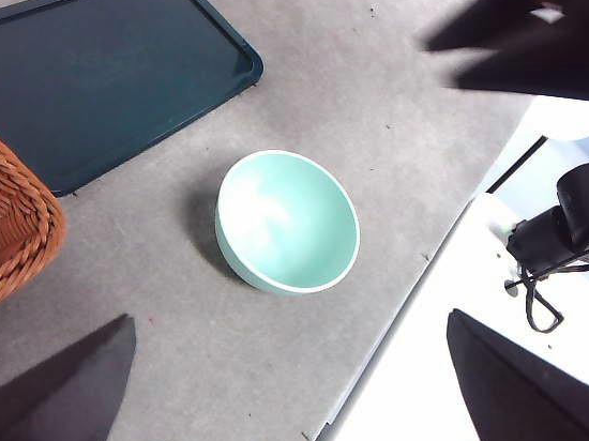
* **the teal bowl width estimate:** 4.7 inches
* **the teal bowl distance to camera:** 17.2 inches
